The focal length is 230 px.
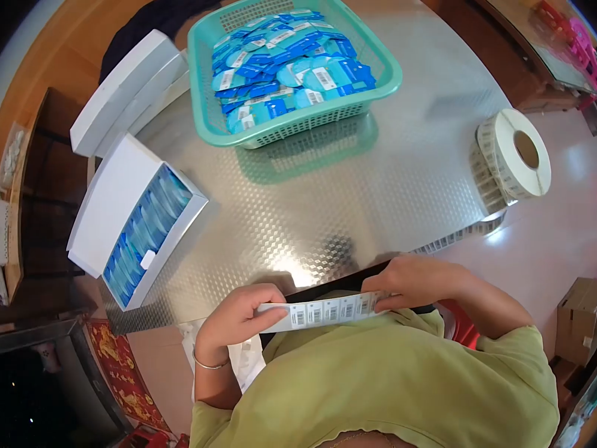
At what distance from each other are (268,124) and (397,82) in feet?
0.598

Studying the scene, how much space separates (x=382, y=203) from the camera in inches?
72.62

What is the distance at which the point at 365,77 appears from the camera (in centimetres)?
29.7

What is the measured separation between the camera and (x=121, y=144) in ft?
0.976

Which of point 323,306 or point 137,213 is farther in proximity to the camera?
point 137,213

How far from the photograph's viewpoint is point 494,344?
0.162m

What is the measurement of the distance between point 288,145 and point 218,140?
0.467 ft

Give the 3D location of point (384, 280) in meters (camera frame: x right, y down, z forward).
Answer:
(0.106, 0.070, 0.264)

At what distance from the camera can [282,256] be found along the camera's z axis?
6.216 metres

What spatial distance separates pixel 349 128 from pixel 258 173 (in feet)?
0.623

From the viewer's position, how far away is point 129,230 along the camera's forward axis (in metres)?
0.335

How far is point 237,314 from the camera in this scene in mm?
253

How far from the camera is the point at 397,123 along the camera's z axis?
5.276 ft

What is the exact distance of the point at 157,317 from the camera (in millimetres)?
364

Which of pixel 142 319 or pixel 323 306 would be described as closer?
pixel 323 306

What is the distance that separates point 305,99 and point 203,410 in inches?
18.51

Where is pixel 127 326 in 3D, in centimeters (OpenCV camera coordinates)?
(-39.0, 22.6, 37.2)

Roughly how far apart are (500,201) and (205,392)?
1.995 feet

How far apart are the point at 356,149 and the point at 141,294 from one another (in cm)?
50.7

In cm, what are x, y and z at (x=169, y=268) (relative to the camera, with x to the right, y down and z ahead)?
(-23.7, 7.9, 36.7)
